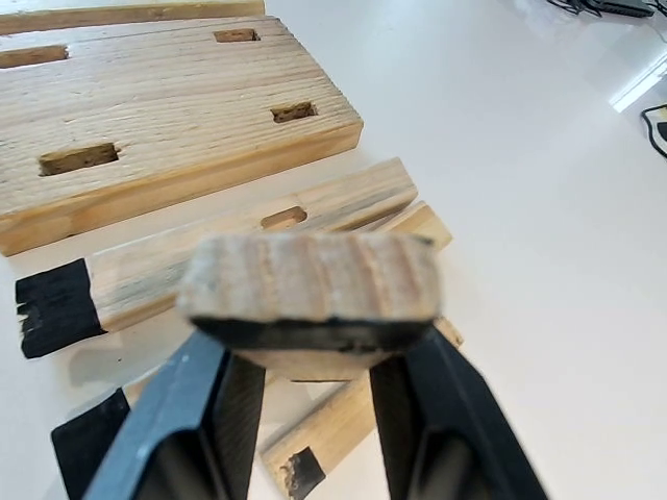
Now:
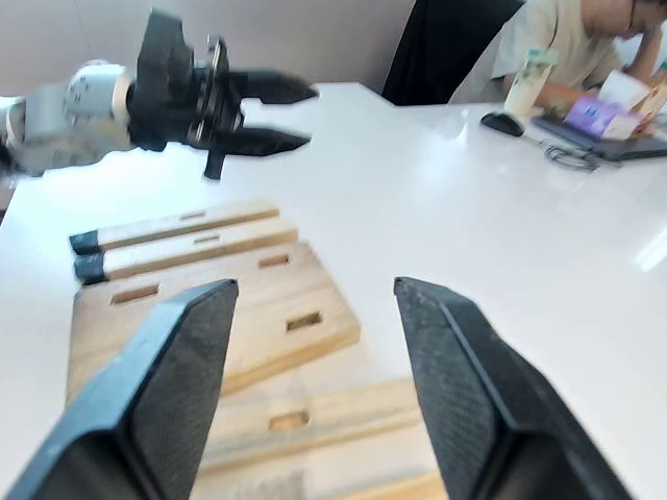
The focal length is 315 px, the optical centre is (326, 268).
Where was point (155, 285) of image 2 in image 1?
[61, 48]
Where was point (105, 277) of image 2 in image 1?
out of view
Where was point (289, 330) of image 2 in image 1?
[277, 120]
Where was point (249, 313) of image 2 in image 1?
[216, 93]
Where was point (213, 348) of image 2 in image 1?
on the gripper
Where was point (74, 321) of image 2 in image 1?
out of view
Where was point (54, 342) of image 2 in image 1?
out of view
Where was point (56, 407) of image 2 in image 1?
out of view
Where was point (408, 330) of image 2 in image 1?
on the gripper
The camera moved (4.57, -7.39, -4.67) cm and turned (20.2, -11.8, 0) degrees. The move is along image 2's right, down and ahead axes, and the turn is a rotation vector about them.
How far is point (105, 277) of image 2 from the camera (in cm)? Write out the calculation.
Match in image 1: out of view, so can't triangulate
Depth: about 31.3 cm
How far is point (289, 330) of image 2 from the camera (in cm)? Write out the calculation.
Match in image 1: (277, 120)
Lens distortion: small
Without the rotation = (277, 120) rotated by (-20.2, 11.8, 0) degrees = (344, 242)
Disparity in y = 242 - 330 = -88 px
Pixels from centre = 242 - 268 = -26 px
Depth = (focal length * move down - pixels from centre * move ahead) / disparity = (315 * (-7.39) - (-26) * (-4.67)) / (-88) = (-2327.85 - 121.42) / (-88) = -2449.27 / (-88) = 27.8 cm
